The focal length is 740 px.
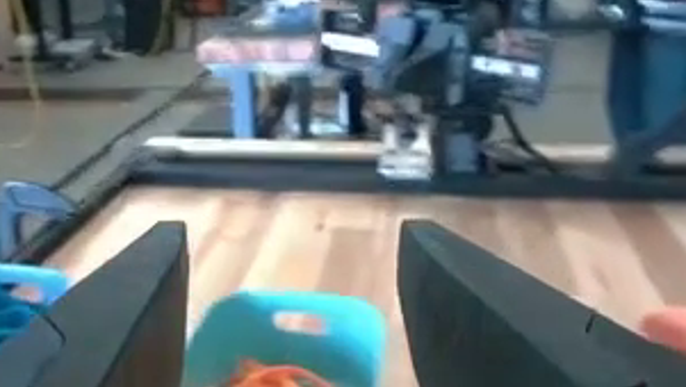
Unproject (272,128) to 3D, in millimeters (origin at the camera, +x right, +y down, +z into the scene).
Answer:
(-209, -189, 2127)

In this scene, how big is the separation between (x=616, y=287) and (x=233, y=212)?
349mm

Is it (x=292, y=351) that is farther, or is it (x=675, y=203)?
(x=675, y=203)

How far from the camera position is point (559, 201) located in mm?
761

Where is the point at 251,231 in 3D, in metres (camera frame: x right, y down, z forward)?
(-0.088, 0.035, 0.699)

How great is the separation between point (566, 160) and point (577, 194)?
60 mm

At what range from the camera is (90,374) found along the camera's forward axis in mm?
61

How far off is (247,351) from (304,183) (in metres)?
0.356

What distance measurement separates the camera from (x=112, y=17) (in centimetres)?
519.4

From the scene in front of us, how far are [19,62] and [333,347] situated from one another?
17.326ft

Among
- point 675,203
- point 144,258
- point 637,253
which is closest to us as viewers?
point 144,258

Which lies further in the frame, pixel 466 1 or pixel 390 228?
pixel 390 228

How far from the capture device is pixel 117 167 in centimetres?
82.9

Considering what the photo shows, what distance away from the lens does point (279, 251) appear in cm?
65.6

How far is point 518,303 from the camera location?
8.2cm

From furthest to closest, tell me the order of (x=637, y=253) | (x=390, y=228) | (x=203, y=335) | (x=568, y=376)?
(x=390, y=228) → (x=637, y=253) → (x=203, y=335) → (x=568, y=376)

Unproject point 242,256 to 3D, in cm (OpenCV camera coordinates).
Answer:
(-9.0, 5.4, 65.1)

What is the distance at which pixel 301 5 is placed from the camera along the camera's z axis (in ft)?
7.613

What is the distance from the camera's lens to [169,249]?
9.2 centimetres

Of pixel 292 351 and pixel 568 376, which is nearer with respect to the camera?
pixel 568 376

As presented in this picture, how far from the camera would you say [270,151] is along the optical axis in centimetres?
87.4

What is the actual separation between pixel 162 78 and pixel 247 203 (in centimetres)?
470.3

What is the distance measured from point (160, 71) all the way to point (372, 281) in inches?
194.35
